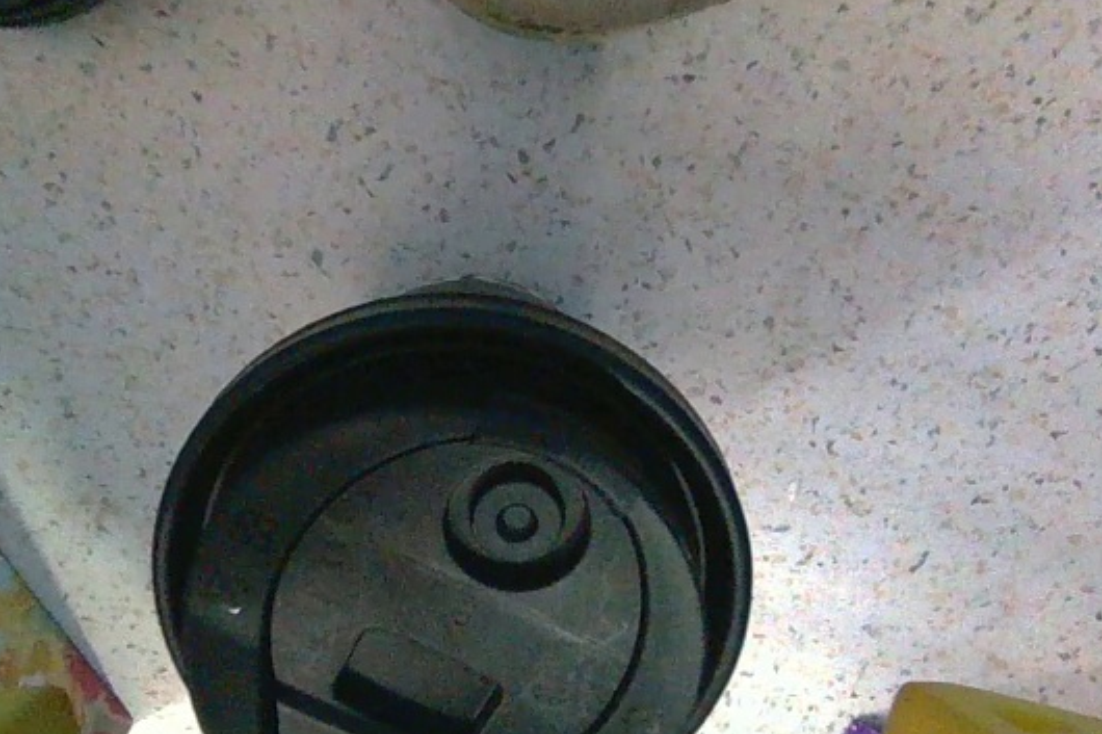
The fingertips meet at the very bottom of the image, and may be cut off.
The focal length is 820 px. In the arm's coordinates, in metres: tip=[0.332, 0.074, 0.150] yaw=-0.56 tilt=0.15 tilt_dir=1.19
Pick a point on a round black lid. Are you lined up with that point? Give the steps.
Round black lid: at (454, 653)
Going straight down, the gripper lands at: (481, 644)
Gap right in the image: about -0.004 m
Gap up in the image: about -0.001 m
Image right, in the arm's axes = (cos(yaw), sin(yaw)) = (cos(-0.56), sin(-0.56)) = (0.847, -0.531)
Image up, in the arm's axes = (-sin(yaw), cos(yaw)) = (0.531, 0.847)
Move = gap right * image right + gap up * image up = -0.004 * (0.847, -0.531) + (-0.001) * (0.531, 0.847) = (-0.004, 0.001) m
Goal = tip + move = (0.332, 0.074) + (-0.004, 0.001) = (0.328, 0.075) m
Distance to move = sqrt((-0.004)^2 + 0.001^2) = 0.004 m
Lined up (within 0.02 m)? 0.004 < 0.02, so yes
